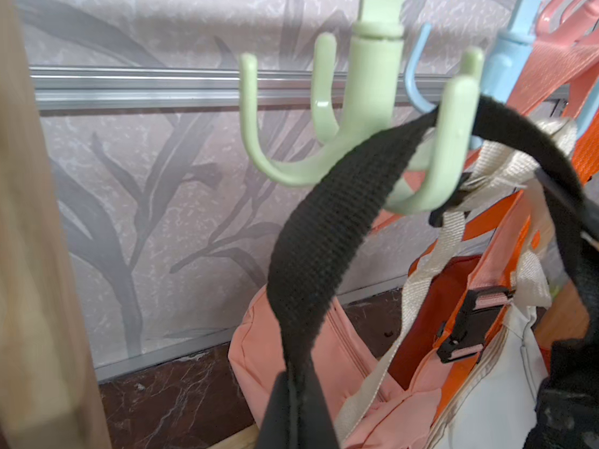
- What's the camera depth reading for pixel (493, 178)? Report lengths in centimeters. Number only.
= 15.1
- Range to pixel (155, 415)? Report lengths in centimeters. Number only.
= 49.6
- Not the pixel distance, the real one: how far is pixel (75, 356) from pixel (155, 415)? Report lengths in centimeters. Number only.
= 46.5
